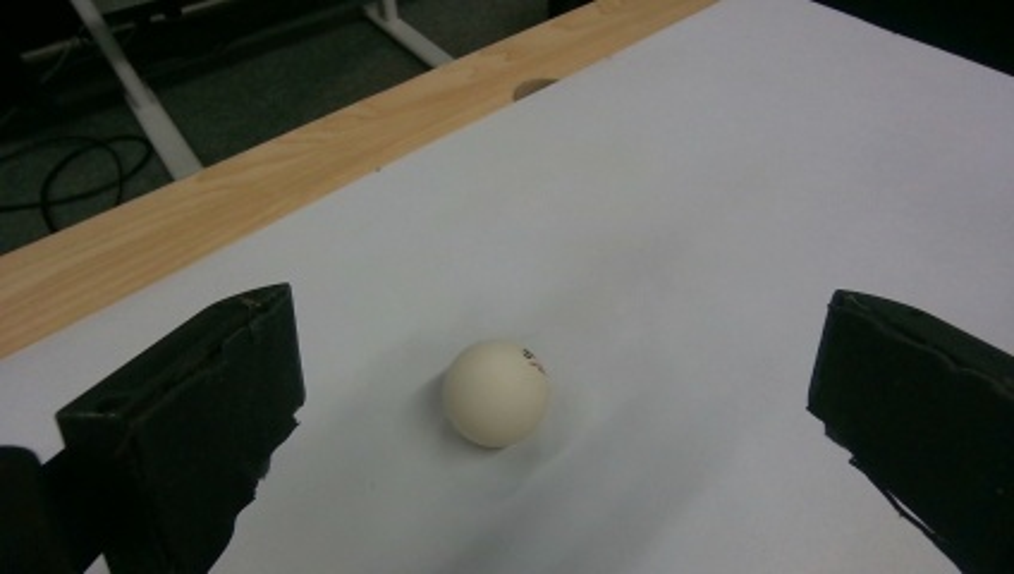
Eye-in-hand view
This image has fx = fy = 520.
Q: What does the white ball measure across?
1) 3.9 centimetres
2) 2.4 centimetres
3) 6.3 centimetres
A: 1) 3.9 centimetres
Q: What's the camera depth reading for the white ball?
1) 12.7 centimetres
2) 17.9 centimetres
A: 2) 17.9 centimetres
